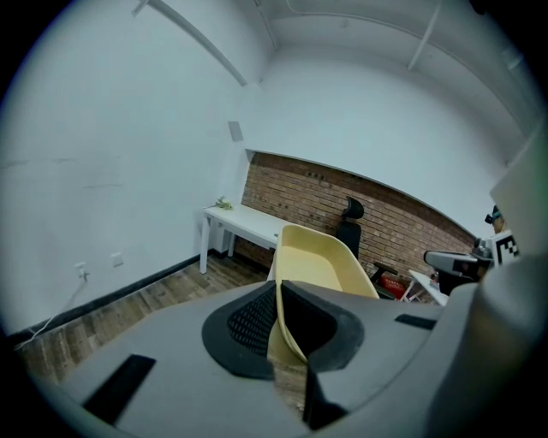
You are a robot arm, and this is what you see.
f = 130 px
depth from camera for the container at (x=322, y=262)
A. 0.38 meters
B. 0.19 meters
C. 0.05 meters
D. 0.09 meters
B
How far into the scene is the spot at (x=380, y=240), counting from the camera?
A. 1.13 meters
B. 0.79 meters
A
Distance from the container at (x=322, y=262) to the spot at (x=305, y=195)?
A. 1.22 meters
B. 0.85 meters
A
